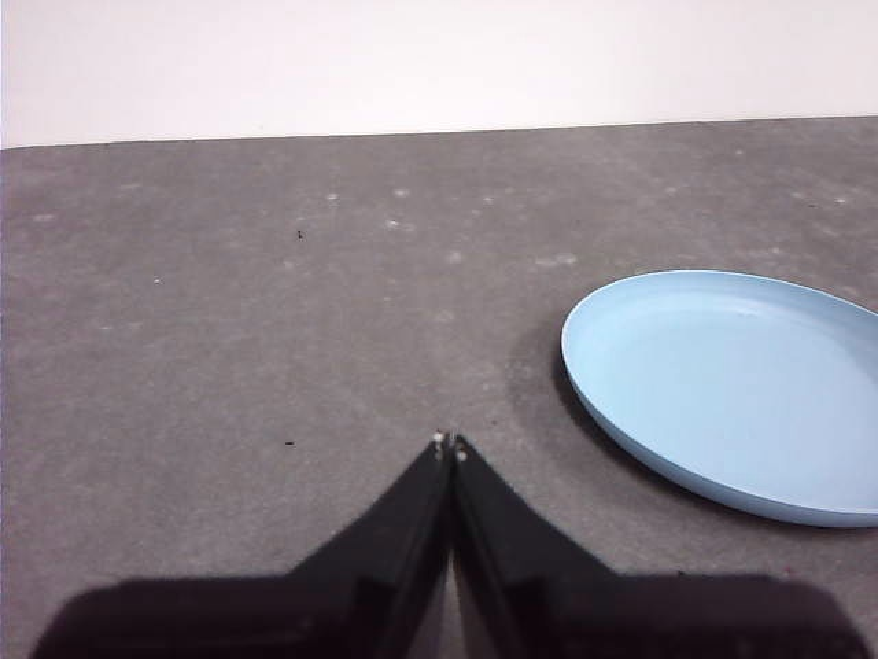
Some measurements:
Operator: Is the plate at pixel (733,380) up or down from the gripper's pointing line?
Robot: down
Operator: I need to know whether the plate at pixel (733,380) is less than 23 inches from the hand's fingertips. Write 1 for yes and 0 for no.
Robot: 1
